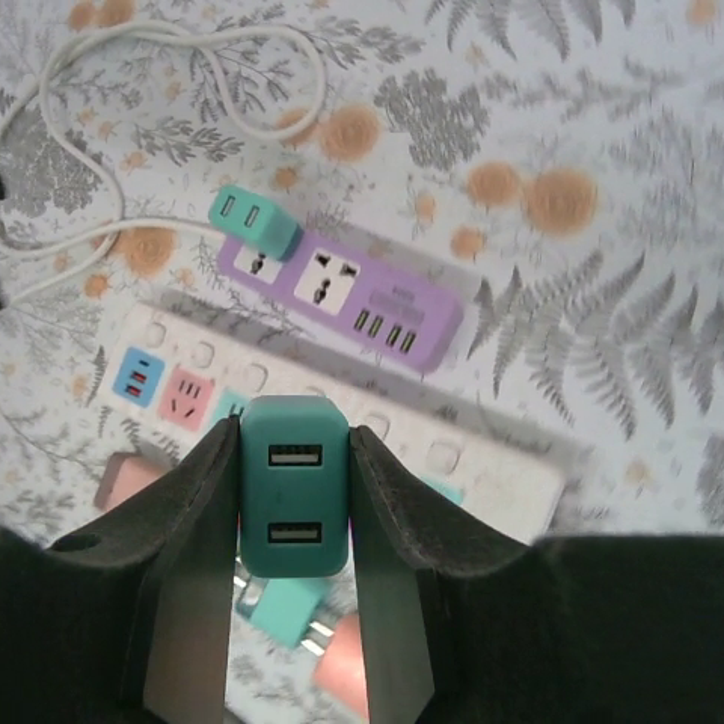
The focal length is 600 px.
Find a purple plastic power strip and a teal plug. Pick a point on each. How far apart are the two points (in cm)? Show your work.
Purple plastic power strip: at (385, 308), depth: about 34.8 cm
Teal plug: at (242, 211), depth: about 34.1 cm
Gap across the image: about 10.0 cm
Depth gap = 34.8 - 34.1 = 0.7 cm
Straight-line distance = sqrt(gap across the image^2 + depth gap^2) = sqrt(10.0^2 + 0.7^2) = 10.0 cm
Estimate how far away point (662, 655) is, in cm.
3.1
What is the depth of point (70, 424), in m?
0.463
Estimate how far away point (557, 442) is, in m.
0.330
